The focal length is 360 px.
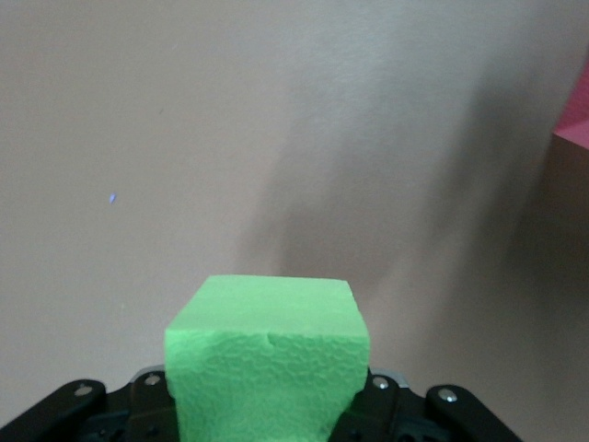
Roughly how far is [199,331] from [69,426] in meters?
0.042

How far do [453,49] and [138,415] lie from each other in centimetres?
25.7

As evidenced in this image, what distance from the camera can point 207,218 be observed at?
235 millimetres

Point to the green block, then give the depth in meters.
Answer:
(267, 359), 0.100 meters

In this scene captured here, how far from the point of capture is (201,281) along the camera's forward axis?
0.771 ft

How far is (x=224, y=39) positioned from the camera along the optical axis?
0.767 feet

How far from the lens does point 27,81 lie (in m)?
0.237

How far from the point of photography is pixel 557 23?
0.748ft

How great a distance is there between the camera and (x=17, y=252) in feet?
0.781

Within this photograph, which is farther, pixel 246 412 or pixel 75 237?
pixel 75 237

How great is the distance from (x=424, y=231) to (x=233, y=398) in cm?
17.0

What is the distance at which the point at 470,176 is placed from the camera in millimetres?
230

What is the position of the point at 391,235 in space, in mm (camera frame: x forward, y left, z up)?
(232, -61, -7)

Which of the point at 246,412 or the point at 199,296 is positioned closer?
the point at 246,412

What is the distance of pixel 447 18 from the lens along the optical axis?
230 mm

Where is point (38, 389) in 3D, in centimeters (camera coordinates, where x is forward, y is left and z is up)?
(23.8, 17.4, -11.0)

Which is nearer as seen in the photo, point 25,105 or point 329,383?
point 329,383

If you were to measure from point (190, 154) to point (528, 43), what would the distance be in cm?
23.1
